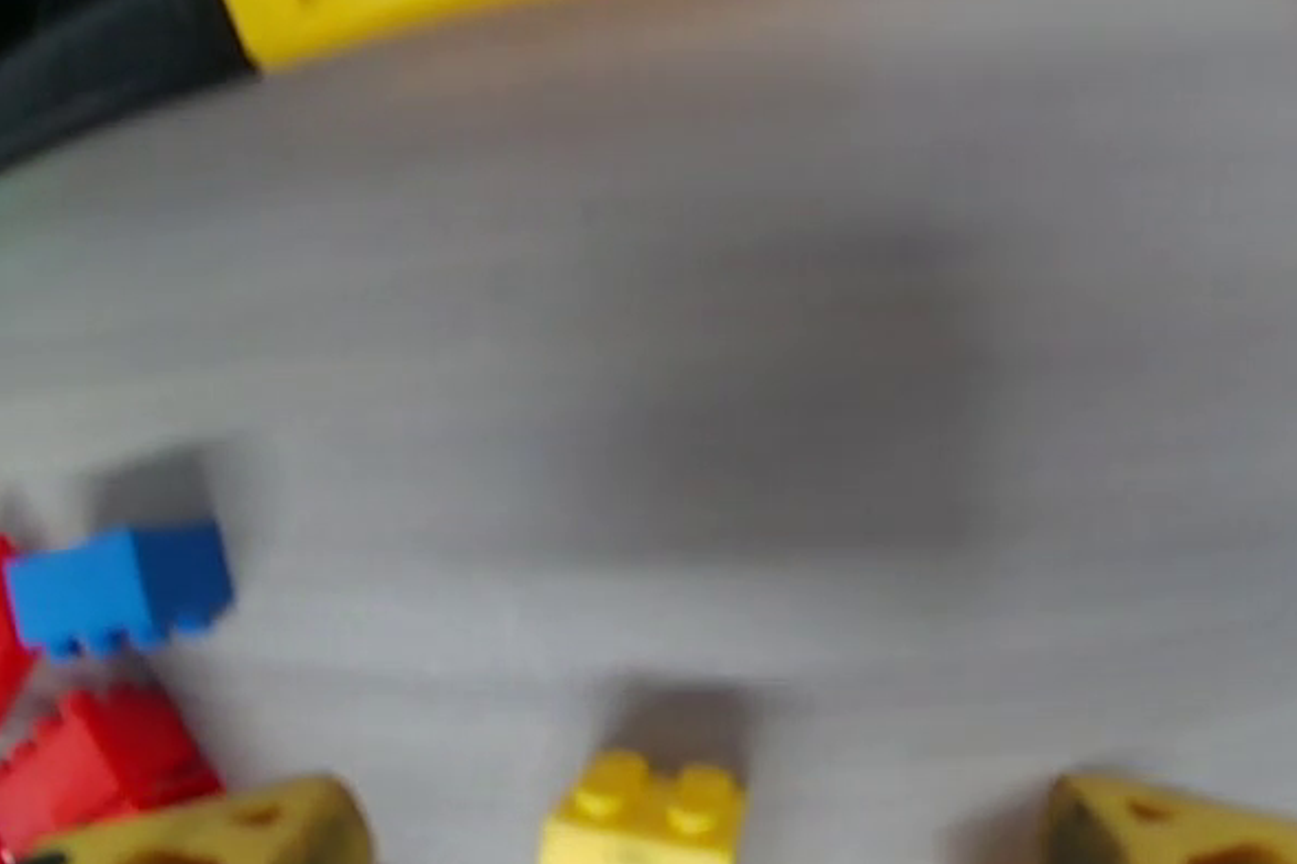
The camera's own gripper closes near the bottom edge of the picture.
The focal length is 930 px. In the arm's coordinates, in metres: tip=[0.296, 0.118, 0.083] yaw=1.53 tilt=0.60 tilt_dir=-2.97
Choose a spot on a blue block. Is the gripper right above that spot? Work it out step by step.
Blue block: pixel (141, 585)
Where the gripper would land: (782, 693)
Gap right in the image ≈ -0.120 m
Gap up in the image ≈ 0.016 m
Image right, in the arm's axes = (cos(yaw), sin(yaw)) = (cos(1.53), sin(1.53)) = (0.041, 0.999)
Image up, in the arm's axes = (-sin(yaw), cos(yaw)) = (-0.999, 0.041)
Move = gap right * image right + gap up * image up = -0.120 * (0.041, 0.999) + 0.016 * (-0.999, 0.041) = (-0.021, -0.119) m
New position = tip + move = (0.296, 0.118) + (-0.021, -0.119) = (0.275, -0.001) m
Distance to move = sqrt((-0.021)^2 + (-0.119)^2) = 0.121 m
Lined up (within 0.02 m)? 0.121 >= 0.02, so no
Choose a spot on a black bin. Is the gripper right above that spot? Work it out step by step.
Black bin: pixel (31, 1)
Where the gripper would land: (782, 693)
Gap right in the image ≈ -0.213 m
Gap up in the image ≈ 0.173 m
Image right, in the arm's axes = (cos(yaw), sin(yaw)) = (cos(1.53), sin(1.53)) = (0.041, 0.999)
Image up, in the arm's axes = (-sin(yaw), cos(yaw)) = (-0.999, 0.041)
Move = gap right * image right + gap up * image up = -0.213 * (0.041, 0.999) + 0.173 * (-0.999, 0.041) = (-0.182, -0.206) m
New position = tip + move = (0.296, 0.118) + (-0.182, -0.206) = (0.114, -0.088) m
Distance to move = sqrt((-0.182)^2 + (-0.206)^2) = 0.275 m
Lined up (within 0.02 m)? 0.275 >= 0.02, so no
